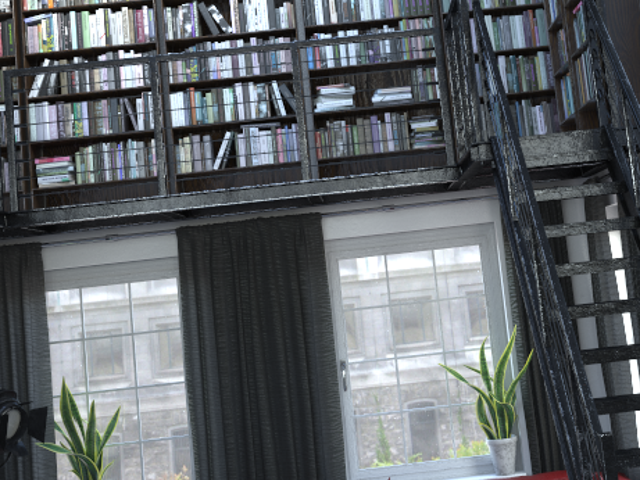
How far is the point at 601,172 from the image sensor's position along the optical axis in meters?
7.64

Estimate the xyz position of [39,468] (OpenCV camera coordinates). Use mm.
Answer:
(-1723, 1389, 8012)

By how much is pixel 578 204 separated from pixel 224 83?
2.46m

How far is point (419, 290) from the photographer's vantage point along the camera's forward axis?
823 centimetres

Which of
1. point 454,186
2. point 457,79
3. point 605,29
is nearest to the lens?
point 605,29

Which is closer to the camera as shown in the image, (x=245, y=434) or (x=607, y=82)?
(x=607, y=82)

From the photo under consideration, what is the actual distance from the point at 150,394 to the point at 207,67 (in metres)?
2.16

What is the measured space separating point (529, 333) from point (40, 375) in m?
3.09

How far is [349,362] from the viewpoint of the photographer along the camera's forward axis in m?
8.22

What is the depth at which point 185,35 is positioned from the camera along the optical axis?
7930 mm

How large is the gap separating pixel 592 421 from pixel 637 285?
2514mm

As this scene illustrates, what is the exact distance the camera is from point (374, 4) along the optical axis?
790 centimetres

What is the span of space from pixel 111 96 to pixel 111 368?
177 cm

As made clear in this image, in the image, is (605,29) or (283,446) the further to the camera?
(283,446)

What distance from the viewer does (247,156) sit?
7894 mm

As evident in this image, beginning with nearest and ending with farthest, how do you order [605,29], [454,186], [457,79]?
[605,29], [457,79], [454,186]

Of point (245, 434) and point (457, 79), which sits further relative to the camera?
point (245, 434)

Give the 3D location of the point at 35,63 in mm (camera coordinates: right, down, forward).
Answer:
(-1881, -1174, 8206)

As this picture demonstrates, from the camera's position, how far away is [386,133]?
7.87m

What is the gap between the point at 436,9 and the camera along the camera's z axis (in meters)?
8.15

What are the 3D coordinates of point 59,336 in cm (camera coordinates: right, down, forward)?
(-169, 61, 831)

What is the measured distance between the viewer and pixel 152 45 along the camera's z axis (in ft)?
26.2

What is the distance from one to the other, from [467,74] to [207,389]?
2917mm
